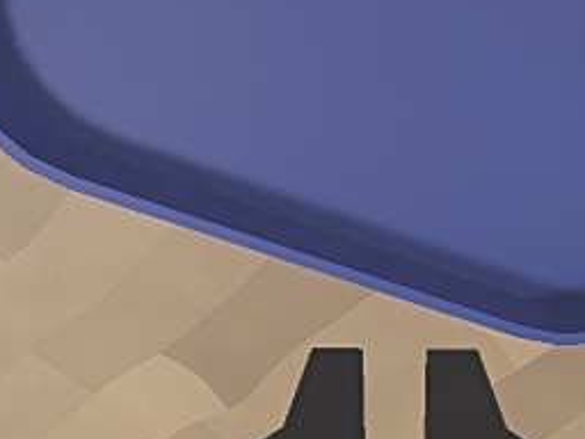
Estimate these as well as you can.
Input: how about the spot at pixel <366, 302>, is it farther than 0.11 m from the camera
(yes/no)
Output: Yes.
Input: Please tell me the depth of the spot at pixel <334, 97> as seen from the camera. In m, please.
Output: 0.173 m.
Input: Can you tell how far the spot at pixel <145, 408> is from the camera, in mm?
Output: The depth is 239 mm.
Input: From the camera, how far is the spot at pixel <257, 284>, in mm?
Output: The depth is 209 mm.
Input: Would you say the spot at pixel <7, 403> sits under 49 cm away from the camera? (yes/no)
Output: Yes.
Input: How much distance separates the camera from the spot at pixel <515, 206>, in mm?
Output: It's 182 mm away.
